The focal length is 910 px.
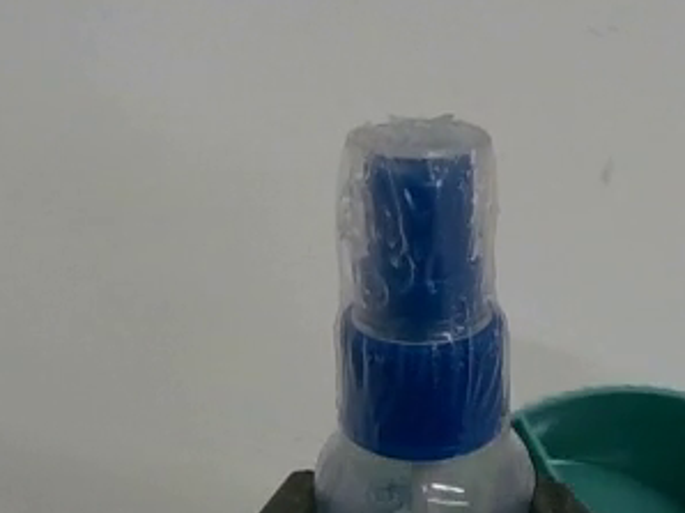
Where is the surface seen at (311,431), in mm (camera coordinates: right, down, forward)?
(-11, 61, 311)

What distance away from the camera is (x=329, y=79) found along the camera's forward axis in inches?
15.00

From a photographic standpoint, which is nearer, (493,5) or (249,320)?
(249,320)

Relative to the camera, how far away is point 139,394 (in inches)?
12.23

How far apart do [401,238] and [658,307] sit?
26.7 centimetres

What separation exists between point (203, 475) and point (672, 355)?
0.184 meters

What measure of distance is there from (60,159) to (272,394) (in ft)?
0.386

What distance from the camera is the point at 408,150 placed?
115 millimetres

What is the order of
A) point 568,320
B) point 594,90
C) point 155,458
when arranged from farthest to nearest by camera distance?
1. point 594,90
2. point 568,320
3. point 155,458

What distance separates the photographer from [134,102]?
0.364 m

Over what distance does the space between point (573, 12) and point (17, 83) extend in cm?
23.7

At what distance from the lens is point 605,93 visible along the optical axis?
398 millimetres

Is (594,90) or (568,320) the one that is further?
(594,90)

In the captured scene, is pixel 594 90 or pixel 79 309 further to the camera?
pixel 594 90

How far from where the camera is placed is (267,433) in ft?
1.016

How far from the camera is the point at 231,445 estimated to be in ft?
1.004

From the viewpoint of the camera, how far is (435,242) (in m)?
0.114

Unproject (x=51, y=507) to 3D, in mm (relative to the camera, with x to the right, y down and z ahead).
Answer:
(-92, 80, 290)

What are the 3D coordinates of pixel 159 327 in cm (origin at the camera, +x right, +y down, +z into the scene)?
(-6.3, 2.5, 32.3)

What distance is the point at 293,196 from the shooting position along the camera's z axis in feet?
1.161

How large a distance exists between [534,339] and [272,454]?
0.108 metres

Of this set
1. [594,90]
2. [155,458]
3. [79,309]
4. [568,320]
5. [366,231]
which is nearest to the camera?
[366,231]

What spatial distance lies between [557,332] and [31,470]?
7.55 inches
